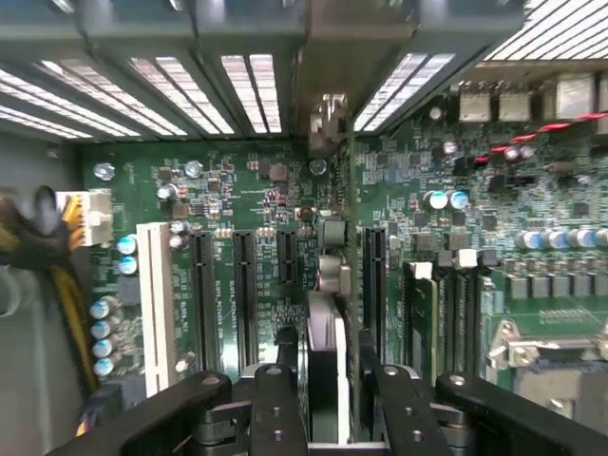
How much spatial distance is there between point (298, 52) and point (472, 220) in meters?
0.135

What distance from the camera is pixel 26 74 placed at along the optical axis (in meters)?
0.086

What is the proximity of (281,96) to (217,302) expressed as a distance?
0.106 metres

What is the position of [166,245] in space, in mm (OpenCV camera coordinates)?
(-62, 6, 171)

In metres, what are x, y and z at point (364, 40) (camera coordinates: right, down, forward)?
(0.012, -0.038, 0.073)

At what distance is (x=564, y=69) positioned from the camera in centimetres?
14.6

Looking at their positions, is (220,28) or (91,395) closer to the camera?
(220,28)

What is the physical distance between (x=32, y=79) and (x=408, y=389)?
12.2cm

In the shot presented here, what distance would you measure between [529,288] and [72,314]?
0.701 feet

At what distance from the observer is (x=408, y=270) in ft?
0.572

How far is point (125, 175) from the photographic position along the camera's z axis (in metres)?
0.174

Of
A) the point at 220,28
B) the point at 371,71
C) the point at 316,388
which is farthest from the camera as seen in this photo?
the point at 316,388

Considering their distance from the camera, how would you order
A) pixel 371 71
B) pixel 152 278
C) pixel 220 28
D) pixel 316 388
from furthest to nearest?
pixel 152 278, pixel 316 388, pixel 371 71, pixel 220 28

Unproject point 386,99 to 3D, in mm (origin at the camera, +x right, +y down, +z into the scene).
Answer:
(26, -42, 117)

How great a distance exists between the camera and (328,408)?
0.113 meters

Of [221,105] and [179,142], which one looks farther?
[179,142]

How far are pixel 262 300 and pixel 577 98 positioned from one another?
6.32 inches

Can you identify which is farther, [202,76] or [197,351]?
[197,351]

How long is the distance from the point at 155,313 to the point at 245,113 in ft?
0.326

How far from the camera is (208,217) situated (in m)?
0.177

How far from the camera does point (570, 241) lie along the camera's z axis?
7.11 inches

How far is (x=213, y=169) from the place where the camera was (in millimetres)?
176

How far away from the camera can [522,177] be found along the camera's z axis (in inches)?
6.62
